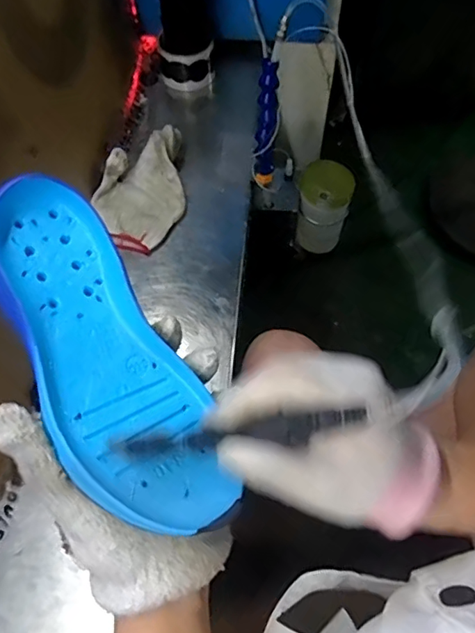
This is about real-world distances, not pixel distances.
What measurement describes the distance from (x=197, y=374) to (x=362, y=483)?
0.121m

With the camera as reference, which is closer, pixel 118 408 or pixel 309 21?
pixel 118 408

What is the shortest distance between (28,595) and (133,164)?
505 mm

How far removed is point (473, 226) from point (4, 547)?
1.409 m

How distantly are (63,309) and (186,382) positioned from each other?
87mm

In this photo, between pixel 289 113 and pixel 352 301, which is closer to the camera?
pixel 289 113

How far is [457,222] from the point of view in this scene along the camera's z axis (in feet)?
4.819

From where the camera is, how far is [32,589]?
0.460 meters

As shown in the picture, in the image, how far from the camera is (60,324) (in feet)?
1.039

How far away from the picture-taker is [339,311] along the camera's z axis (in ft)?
4.379

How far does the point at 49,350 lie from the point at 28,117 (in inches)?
11.90

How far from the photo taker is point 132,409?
0.316m

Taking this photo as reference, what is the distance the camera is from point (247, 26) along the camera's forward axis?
750 mm

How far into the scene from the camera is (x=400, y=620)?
26.2 cm

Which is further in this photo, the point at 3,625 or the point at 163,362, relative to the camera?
the point at 3,625

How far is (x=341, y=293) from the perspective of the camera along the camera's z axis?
1.327m

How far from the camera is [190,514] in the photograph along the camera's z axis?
291 millimetres

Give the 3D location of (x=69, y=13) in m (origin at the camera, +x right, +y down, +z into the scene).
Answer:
(-0.186, -0.334, 0.562)

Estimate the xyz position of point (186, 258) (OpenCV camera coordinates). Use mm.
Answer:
(-62, -70, 625)

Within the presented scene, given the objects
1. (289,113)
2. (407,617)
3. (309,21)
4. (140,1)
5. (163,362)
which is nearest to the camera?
(407,617)

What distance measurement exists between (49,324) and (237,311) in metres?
0.303

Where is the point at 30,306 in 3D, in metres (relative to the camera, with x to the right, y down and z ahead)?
(-0.123, -0.006, 0.311)

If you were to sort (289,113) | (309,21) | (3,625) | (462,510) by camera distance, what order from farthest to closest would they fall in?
(289,113) > (309,21) > (3,625) > (462,510)
